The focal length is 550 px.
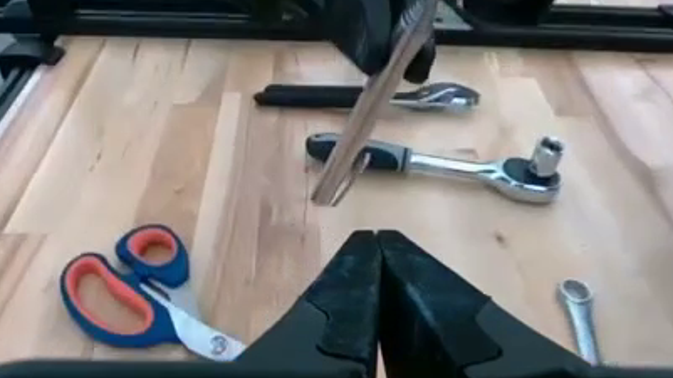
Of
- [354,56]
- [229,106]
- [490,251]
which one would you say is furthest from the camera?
[229,106]

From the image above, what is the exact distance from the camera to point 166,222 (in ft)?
1.263

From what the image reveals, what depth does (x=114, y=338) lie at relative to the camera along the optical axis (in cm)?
31.0

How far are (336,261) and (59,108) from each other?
0.459 metres

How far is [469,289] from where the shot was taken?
7.9 cm

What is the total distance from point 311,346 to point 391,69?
0.103 meters

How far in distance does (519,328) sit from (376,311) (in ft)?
0.059

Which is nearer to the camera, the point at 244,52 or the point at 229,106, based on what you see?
the point at 229,106

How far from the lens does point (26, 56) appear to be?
0.511 metres

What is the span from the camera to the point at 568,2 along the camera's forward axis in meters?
0.668

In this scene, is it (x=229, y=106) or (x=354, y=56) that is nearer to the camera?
(x=354, y=56)

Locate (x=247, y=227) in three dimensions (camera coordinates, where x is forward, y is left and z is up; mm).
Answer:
(386, 63, -27)

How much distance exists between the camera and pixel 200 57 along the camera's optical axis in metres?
0.541

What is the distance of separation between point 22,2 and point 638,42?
0.666 meters

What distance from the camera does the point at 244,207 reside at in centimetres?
40.1

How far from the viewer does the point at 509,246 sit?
391 millimetres

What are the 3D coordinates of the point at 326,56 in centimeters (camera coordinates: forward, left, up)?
(55.9, 1.1, 13.8)

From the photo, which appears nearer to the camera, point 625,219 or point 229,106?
point 625,219

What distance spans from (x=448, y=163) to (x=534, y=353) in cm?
37.7

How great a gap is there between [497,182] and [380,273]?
0.357m

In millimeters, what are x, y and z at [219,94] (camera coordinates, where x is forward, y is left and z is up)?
(498, 109, 88)

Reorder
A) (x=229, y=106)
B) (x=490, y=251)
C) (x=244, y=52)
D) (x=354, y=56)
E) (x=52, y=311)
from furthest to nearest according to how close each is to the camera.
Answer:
(x=244, y=52), (x=229, y=106), (x=490, y=251), (x=52, y=311), (x=354, y=56)

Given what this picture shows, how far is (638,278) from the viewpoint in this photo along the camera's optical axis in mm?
378
